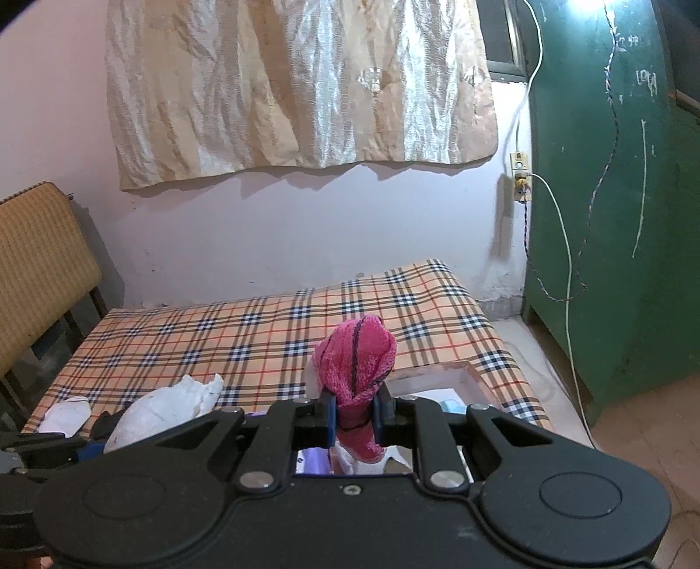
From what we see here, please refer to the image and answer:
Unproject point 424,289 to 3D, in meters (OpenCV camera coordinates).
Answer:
(0.140, -0.036, 0.620)

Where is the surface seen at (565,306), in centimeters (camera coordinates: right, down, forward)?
(64.8, -0.3, 83.9)

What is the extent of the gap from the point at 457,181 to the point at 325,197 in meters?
0.43

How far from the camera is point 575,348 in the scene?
0.80 m

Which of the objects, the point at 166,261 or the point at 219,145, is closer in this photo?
the point at 219,145

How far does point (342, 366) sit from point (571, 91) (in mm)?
935

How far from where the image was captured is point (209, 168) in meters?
0.89

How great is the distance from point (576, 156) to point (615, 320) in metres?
0.44

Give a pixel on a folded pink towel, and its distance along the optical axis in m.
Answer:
[356, 363], 0.120 m

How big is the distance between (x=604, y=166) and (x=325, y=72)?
0.78 metres

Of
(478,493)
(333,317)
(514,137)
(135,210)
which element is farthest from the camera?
(135,210)

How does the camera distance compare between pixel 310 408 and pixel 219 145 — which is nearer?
pixel 310 408

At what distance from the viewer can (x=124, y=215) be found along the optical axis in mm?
977

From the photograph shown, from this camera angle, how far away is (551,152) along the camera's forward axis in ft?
2.52

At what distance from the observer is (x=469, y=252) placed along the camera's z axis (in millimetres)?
1088

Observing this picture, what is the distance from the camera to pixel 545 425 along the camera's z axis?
32.8 centimetres

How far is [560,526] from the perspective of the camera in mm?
37

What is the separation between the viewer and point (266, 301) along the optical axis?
65.6 centimetres
